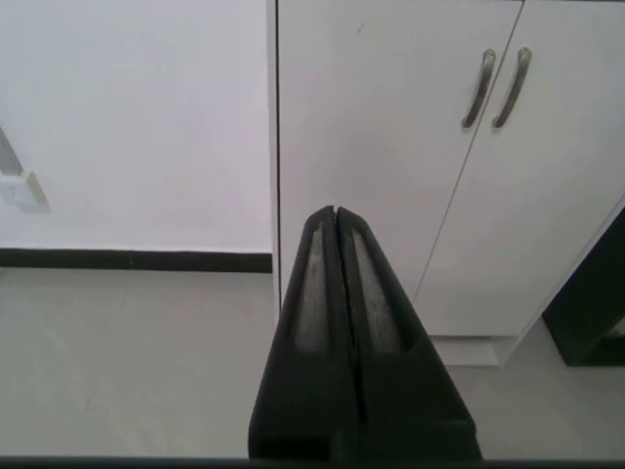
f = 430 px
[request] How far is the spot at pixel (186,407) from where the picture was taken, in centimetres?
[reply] 86.1 cm
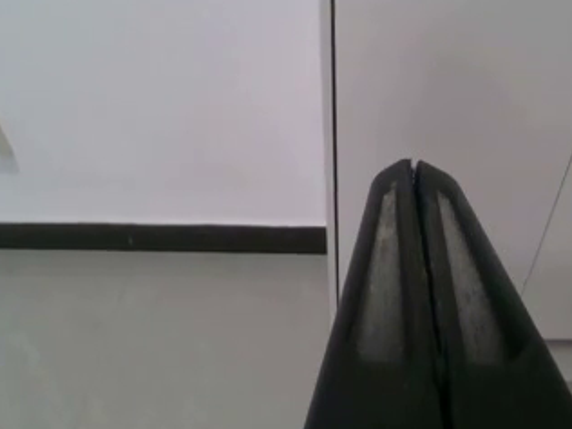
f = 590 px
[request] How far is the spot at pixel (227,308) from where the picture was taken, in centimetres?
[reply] 104.6 cm
